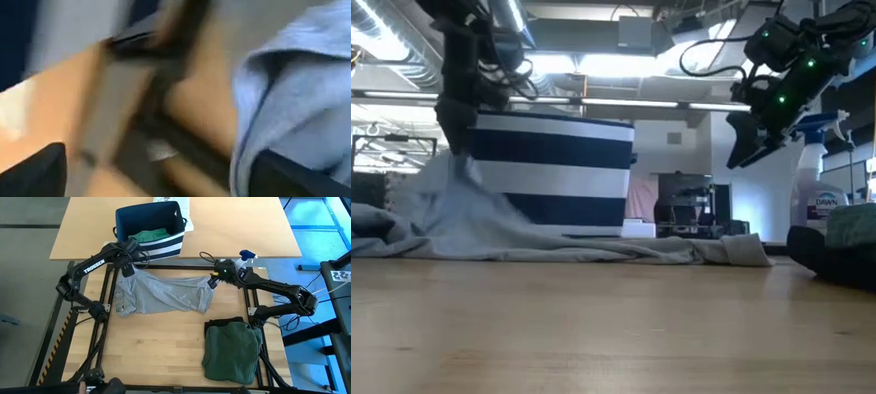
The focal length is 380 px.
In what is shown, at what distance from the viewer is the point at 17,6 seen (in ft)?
0.406

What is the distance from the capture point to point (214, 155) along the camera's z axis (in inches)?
12.68

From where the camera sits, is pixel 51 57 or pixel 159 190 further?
pixel 159 190

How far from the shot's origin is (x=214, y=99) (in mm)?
314

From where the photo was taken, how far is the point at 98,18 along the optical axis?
17.7cm

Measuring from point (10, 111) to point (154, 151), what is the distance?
0.198m

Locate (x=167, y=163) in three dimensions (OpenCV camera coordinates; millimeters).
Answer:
(-8, 59, 342)

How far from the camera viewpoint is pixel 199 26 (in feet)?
0.983

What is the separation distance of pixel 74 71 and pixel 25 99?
0.292ft

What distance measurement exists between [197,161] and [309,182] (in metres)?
0.243

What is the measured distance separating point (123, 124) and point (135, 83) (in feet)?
0.140

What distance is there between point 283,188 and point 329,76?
0.435 feet

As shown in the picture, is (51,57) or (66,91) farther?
(66,91)

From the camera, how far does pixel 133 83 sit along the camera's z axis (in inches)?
13.05

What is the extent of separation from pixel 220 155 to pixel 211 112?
3.7 cm

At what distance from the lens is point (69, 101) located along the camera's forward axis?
370 mm

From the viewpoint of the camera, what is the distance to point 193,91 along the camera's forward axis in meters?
0.321

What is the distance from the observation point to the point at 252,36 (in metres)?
0.266

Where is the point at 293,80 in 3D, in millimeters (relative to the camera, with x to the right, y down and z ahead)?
(58, -9, 201)

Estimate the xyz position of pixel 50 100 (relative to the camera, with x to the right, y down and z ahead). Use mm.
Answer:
(-131, 2, 383)
